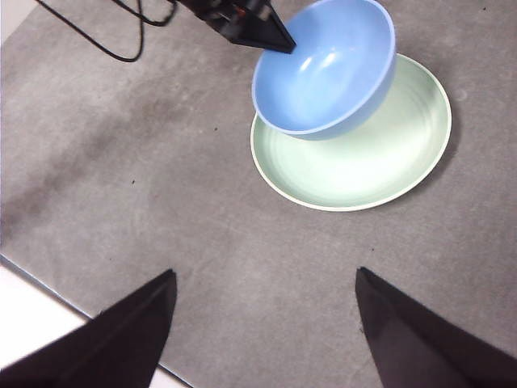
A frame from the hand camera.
1. The green plate near 363,154 would linger in the frame longest under a pan in which direction, right or left?
Right.
2. If you counted objects on each side of the photo's vertical midline, which side's count, right or left, would include the green plate near 363,154?
Right.
